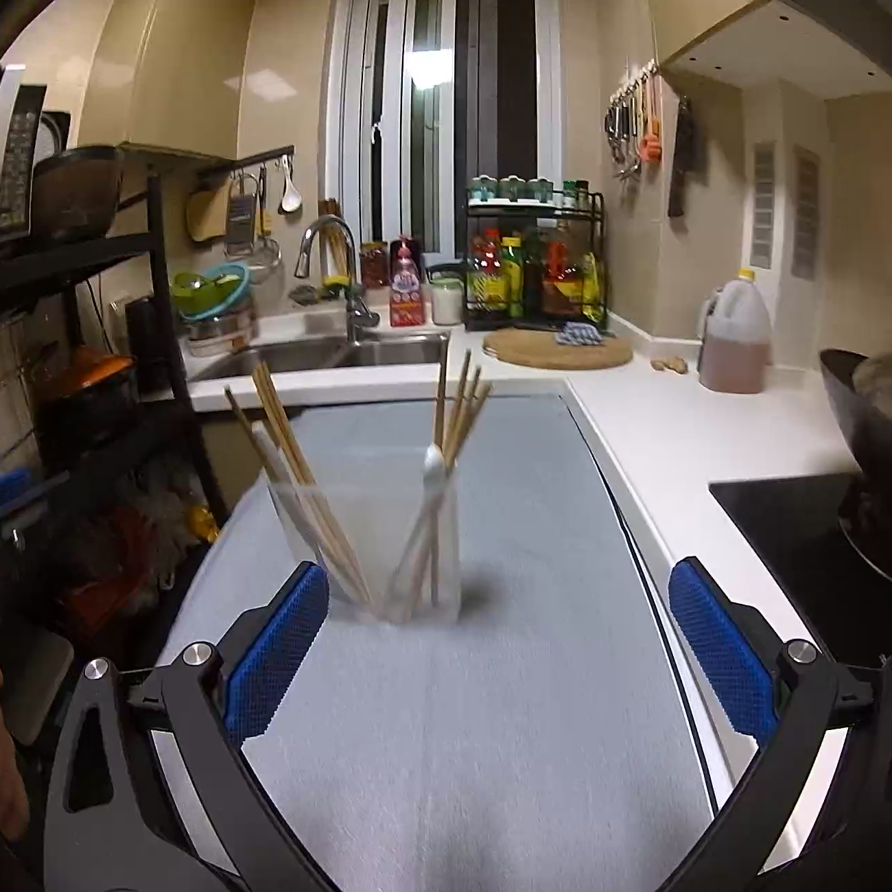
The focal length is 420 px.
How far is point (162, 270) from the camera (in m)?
0.58
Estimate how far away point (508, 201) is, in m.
1.00
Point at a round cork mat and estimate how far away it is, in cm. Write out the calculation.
Location: (556, 352)
Edges: (481, 345), (632, 357)
Size in pixels = √((632 − 481)² + (357 − 345)²) = 151 px
Physical size ≈ 34.2 cm
Depth = focal length × physical size / size in pixels = 420 × 34.2 / 151 = 95.1 cm
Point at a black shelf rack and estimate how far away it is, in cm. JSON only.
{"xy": [159, 274], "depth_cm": 58.0}
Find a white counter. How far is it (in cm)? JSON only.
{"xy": [670, 439], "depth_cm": 55.5}
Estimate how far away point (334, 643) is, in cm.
32.4
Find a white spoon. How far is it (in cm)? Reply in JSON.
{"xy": [432, 467], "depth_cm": 27.9}
